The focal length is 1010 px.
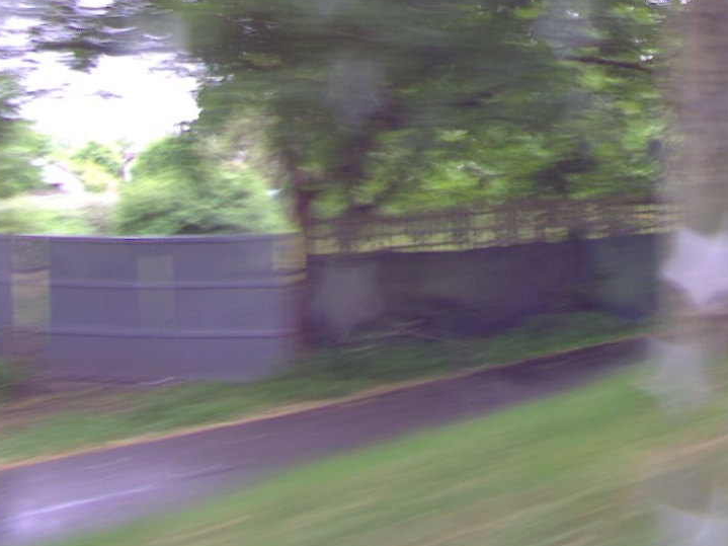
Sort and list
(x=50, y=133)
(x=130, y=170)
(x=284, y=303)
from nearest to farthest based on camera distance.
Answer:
1. (x=284, y=303)
2. (x=50, y=133)
3. (x=130, y=170)

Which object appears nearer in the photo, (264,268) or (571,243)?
(264,268)

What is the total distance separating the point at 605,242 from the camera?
595 inches

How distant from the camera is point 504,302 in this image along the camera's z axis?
1410 centimetres

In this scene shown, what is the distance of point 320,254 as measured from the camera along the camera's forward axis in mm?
12947

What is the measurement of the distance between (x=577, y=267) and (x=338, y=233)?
151 inches

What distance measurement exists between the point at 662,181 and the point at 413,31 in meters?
52.6

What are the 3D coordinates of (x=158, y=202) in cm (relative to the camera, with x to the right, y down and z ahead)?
(-631, -217, 3243)

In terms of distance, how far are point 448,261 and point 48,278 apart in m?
5.29

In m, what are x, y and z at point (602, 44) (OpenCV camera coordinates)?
(3.56, -3.25, 14.43)

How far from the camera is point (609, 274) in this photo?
46.4ft

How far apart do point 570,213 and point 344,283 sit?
3973 mm

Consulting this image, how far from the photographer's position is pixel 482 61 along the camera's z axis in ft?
36.0

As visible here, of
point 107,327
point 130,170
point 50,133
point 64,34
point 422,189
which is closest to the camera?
point 107,327

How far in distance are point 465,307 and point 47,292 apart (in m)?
5.53

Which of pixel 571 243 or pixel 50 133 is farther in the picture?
pixel 50 133

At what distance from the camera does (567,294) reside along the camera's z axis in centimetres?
1426

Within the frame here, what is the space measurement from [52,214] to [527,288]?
72.3ft

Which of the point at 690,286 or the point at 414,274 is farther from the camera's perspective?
the point at 414,274

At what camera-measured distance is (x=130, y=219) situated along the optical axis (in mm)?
32793

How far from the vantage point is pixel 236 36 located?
38.2 ft

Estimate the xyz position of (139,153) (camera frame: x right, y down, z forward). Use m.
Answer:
(-14.04, -7.37, 65.69)

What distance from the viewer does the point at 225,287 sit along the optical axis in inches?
520
